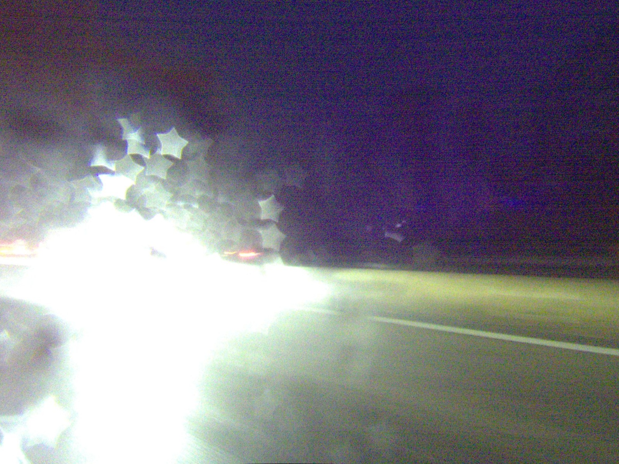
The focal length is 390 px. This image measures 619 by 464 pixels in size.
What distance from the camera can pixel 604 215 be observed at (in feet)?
106

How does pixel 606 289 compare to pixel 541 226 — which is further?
pixel 541 226

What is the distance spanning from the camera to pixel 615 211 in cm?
3191

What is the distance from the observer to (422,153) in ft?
202

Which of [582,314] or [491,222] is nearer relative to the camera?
[582,314]

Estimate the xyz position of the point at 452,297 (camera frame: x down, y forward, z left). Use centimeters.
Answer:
(112, 695, -252)

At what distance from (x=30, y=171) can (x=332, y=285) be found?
20.0 ft

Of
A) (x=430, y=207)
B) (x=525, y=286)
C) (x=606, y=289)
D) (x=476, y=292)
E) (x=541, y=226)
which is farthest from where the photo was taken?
(x=430, y=207)

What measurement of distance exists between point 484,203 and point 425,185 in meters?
22.0

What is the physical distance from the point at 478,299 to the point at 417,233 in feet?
171

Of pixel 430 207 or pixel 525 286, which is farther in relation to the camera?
pixel 430 207

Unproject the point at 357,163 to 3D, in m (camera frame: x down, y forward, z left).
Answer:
(-10.68, 62.53, -7.71)

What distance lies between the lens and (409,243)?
57303mm

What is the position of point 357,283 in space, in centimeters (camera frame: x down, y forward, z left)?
(105, 818, -101)

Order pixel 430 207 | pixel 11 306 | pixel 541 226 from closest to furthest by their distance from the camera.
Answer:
1. pixel 11 306
2. pixel 541 226
3. pixel 430 207

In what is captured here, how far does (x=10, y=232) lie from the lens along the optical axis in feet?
38.3

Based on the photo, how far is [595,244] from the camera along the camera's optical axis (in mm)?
32093

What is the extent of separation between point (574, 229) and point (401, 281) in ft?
112

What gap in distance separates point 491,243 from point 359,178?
1089 inches

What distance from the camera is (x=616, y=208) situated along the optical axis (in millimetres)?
31820

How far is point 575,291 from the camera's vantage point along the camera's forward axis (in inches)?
234

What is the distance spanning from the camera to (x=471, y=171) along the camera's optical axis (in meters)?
64.5

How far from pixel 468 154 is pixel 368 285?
208 ft
